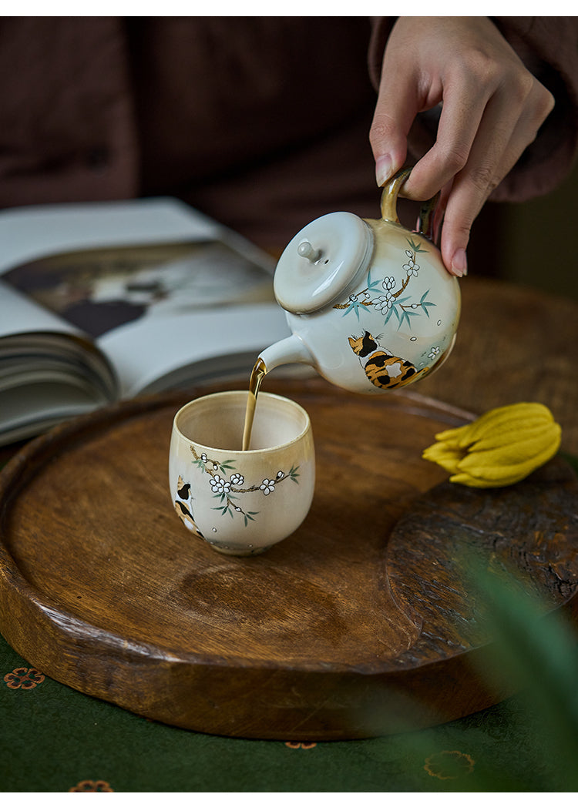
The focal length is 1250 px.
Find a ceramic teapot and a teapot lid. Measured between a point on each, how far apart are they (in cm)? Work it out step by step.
Ceramic teapot: at (365, 299), depth ≈ 53.1 cm
Teapot lid: at (322, 262), depth ≈ 53.0 cm
Offset across the image ≈ 2.4 cm
Depth offset = 53.1 − 53.0 = 0.1 cm
Straight-line distance = √(offset across the image² + depth offset²) = √(2.4² + 0.1²) = 2.4 cm
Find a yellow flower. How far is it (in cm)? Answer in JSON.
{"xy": [498, 445], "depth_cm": 60.8}
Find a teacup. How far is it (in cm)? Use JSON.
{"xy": [238, 474], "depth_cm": 53.2}
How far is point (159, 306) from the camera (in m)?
0.762
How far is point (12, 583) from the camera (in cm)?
52.3
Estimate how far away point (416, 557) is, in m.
0.561
